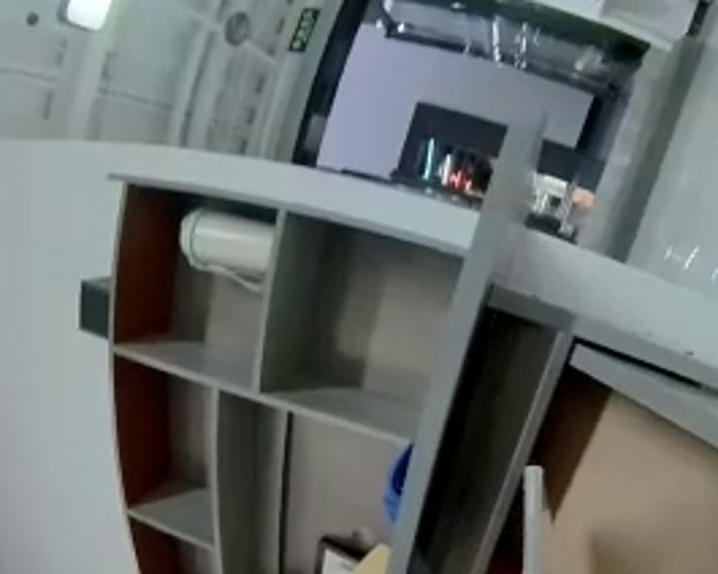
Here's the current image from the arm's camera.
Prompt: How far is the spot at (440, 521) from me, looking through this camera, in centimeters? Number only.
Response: 23.7

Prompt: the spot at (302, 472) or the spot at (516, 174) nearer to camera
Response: spot at (516, 174)

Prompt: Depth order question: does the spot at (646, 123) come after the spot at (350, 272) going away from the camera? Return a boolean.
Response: True

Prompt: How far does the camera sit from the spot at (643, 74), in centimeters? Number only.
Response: 258.3

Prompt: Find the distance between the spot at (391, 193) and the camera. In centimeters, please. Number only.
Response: 63.9

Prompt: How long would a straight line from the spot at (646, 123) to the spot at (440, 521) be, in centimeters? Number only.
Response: 304.4

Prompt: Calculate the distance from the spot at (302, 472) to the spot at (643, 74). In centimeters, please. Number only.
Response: 343.8

